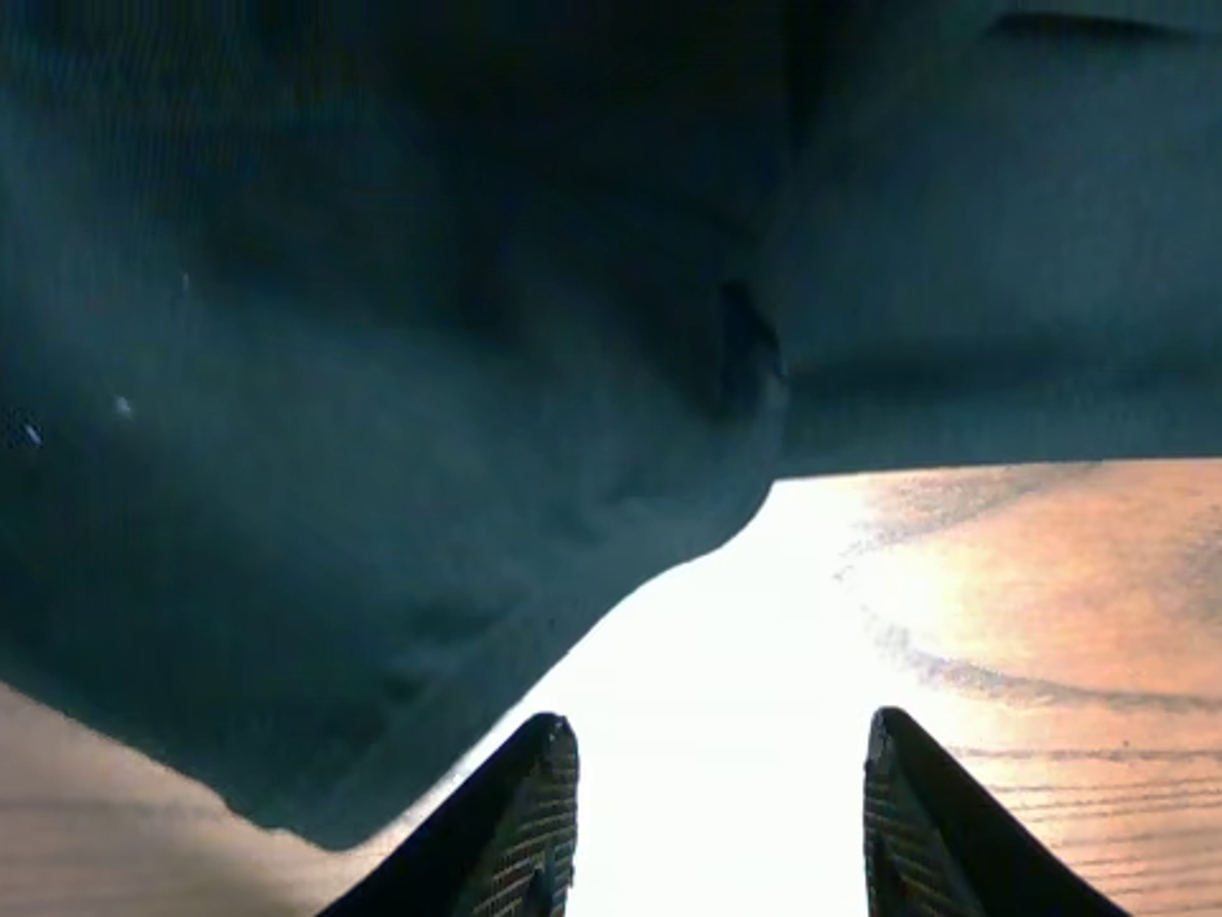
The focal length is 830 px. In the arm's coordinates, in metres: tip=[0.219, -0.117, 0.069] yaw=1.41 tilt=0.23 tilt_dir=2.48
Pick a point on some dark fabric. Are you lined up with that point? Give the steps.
Dark fabric: at (352, 268)
Spot straight below the gripper: (655, 539)
Error right in the image ≈ -0.051 m
Error up in the image ≈ 0.053 m
Image right, in the arm's axes = (cos(yaw), sin(yaw)) = (cos(1.41), sin(1.41)) = (0.160, 0.987)
Image up, in the arm's axes = (-sin(yaw), cos(yaw)) = (-0.987, 0.160)
Move = error right × image right + error up × image up = -0.051 × (0.160, 0.987) + 0.053 × (-0.987, 0.160) = (-0.060, -0.042) m
Goal = tip + move = (0.219, -0.117) + (-0.060, -0.042) = (0.159, -0.159) m
Distance to move = √((-0.060)² + (-0.042)²) = 0.073 m
Lined up (within 0.02 m)? 0.073 ≥ 0.02, so no
